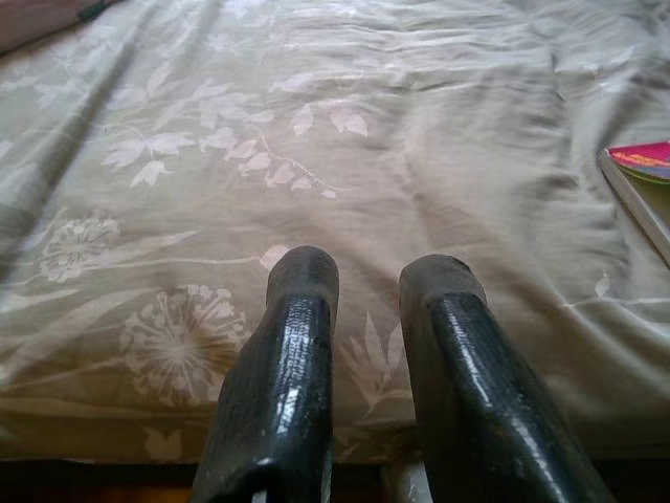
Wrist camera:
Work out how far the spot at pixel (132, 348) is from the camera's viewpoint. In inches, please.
around 11.0 inches
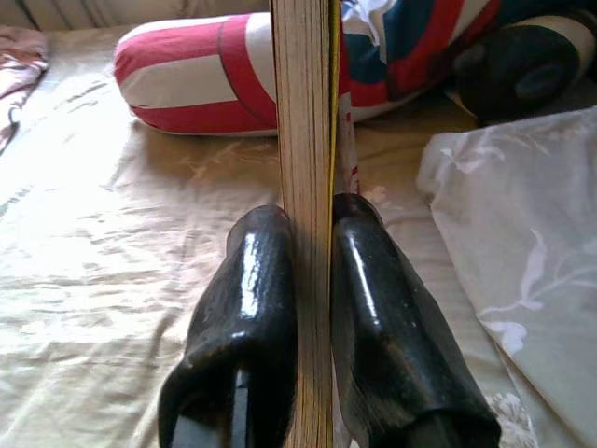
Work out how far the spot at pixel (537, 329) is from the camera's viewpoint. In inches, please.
around 13.8 inches
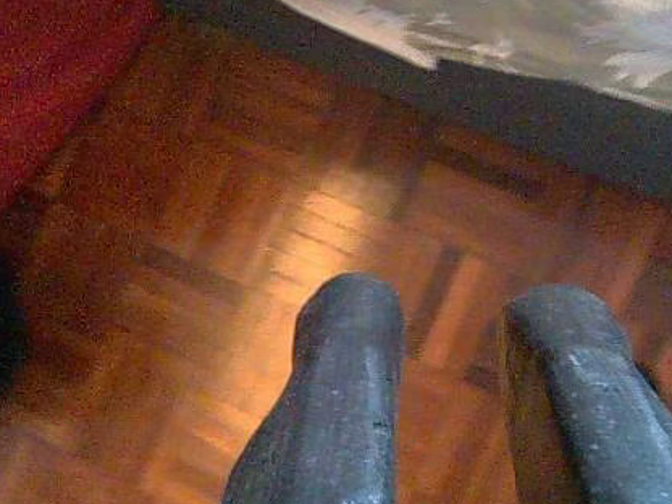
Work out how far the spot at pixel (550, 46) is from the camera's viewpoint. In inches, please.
around 15.7 inches
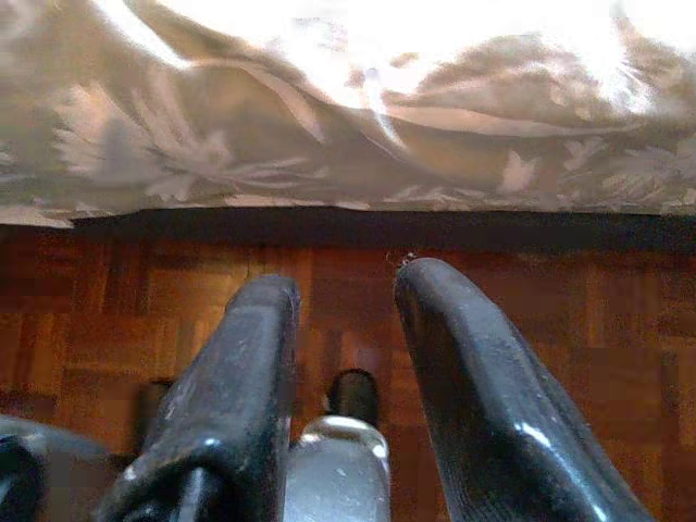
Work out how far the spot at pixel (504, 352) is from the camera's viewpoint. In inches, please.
around 2.5 inches
